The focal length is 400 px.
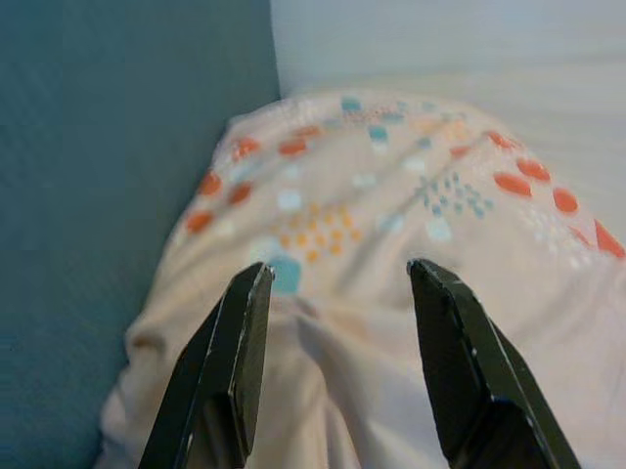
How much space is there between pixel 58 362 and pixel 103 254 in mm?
56

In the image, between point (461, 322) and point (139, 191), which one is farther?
point (139, 191)

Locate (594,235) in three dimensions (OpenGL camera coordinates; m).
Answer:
(0.200, -0.002, -0.289)

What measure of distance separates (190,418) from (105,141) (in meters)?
0.186

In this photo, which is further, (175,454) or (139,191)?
(139,191)

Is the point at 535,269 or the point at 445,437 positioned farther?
the point at 535,269

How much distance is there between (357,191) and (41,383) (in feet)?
0.653

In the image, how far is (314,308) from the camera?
0.196m

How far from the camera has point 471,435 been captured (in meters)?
0.072

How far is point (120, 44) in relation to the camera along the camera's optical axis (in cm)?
22.7

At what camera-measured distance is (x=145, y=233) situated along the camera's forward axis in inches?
9.65

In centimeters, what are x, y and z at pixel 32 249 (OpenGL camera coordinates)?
(-11.4, -0.6, -16.0)

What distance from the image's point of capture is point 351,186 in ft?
0.914

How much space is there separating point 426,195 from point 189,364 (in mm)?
222

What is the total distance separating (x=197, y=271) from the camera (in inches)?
8.95

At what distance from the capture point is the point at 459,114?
40.8 centimetres

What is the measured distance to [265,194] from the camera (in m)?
0.279

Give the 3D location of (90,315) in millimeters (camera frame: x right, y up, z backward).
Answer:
(-109, -39, -192)

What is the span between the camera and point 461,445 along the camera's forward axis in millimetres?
75

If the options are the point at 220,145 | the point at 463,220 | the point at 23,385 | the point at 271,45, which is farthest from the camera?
the point at 271,45

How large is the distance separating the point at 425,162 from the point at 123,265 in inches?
8.54

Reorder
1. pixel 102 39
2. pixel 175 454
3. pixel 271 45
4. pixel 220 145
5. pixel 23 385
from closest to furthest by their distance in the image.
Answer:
1. pixel 175 454
2. pixel 23 385
3. pixel 102 39
4. pixel 220 145
5. pixel 271 45

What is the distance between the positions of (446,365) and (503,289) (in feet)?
0.479
